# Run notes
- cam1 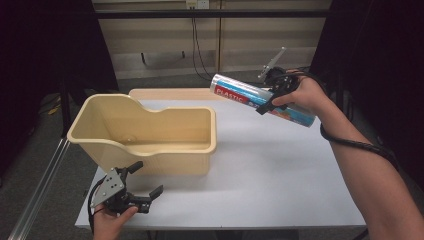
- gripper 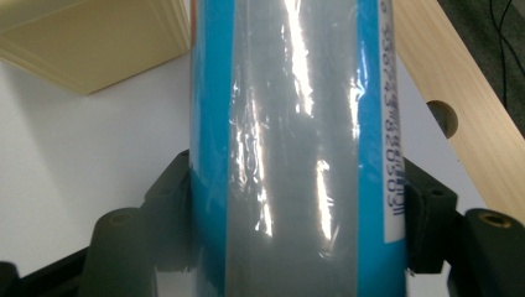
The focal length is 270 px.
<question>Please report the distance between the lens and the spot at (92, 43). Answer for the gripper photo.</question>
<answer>20.5 centimeters</answer>
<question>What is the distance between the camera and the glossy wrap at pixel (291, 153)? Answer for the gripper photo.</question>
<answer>6.8 centimeters</answer>
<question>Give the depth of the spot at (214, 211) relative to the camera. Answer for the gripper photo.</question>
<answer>7.2 centimeters</answer>
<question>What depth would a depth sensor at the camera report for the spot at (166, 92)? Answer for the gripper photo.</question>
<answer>28.6 centimeters</answer>
